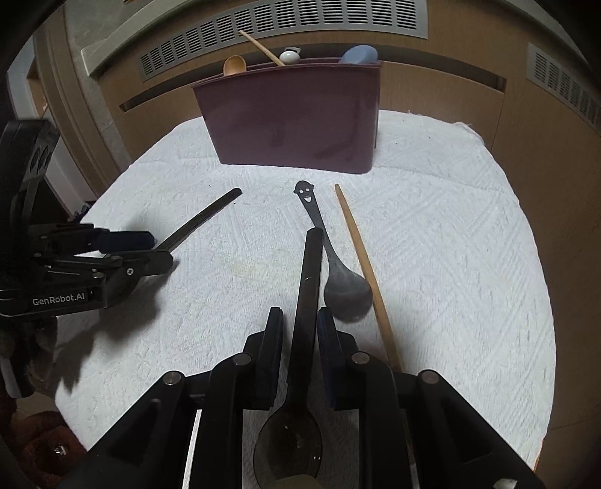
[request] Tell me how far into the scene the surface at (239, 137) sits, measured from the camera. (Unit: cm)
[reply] Its depth is about 21.4 centimeters.
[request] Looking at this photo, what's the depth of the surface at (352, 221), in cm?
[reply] About 17.0 centimeters from the camera.
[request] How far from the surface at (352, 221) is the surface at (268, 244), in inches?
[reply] About 2.6 inches.
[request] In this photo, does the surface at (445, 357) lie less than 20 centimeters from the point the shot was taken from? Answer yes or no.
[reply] Yes
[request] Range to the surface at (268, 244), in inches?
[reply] Somewhere near 6.6 inches.
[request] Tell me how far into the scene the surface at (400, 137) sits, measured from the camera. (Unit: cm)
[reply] Around 25.2 centimeters.
